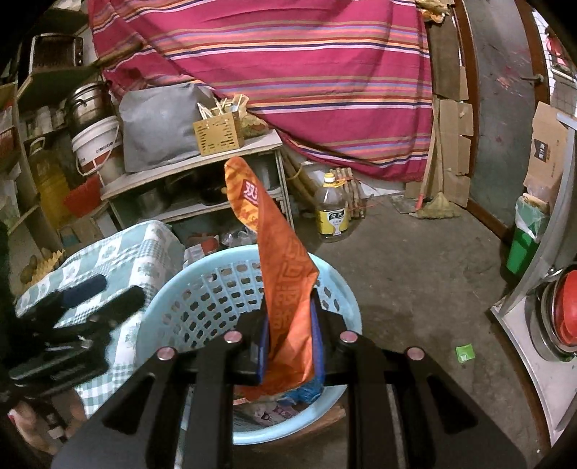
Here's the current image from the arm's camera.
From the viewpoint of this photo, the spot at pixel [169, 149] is 72.1 centimetres away.
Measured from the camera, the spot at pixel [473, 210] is 107.1 centimetres away.
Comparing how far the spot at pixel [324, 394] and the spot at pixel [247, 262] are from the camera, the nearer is the spot at pixel [324, 394].
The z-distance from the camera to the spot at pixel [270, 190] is 82.6 centimetres.
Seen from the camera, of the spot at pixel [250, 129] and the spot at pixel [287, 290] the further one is the spot at pixel [250, 129].
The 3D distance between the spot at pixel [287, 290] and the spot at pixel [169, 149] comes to 84.8 centimetres.
